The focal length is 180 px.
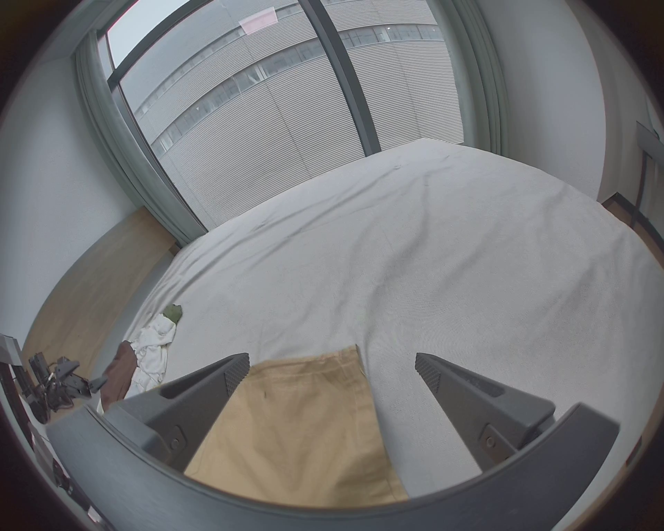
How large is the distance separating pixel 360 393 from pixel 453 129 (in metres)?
1.510

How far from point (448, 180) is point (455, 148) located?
0.405m

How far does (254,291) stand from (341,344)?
0.261 m

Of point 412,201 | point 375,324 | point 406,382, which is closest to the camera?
point 406,382

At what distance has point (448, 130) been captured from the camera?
34.89 inches

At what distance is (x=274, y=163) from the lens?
3.435 feet

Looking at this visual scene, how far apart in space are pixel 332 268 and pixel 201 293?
0.465m

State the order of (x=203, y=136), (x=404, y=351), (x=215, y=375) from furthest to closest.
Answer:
1. (x=203, y=136)
2. (x=404, y=351)
3. (x=215, y=375)

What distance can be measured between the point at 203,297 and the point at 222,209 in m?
0.958

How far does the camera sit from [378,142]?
939 millimetres

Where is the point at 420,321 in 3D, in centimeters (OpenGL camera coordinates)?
(11.3, -6.9, -21.0)

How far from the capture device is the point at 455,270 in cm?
23.7

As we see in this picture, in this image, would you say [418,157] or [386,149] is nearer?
[418,157]

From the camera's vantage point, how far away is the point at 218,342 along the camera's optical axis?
1.067 ft

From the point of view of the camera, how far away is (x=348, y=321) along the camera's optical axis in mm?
251

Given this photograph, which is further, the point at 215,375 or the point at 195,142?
the point at 195,142

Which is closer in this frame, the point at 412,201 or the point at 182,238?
the point at 412,201

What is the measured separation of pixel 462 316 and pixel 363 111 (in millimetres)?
1141

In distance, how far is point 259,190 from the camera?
1.138 m

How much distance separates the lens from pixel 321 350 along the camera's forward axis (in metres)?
0.234

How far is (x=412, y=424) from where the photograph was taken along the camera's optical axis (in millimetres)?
132

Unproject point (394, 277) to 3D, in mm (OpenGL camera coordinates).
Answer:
(100, -17, -276)

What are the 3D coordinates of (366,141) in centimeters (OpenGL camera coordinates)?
(21.6, 77.1, -95.4)
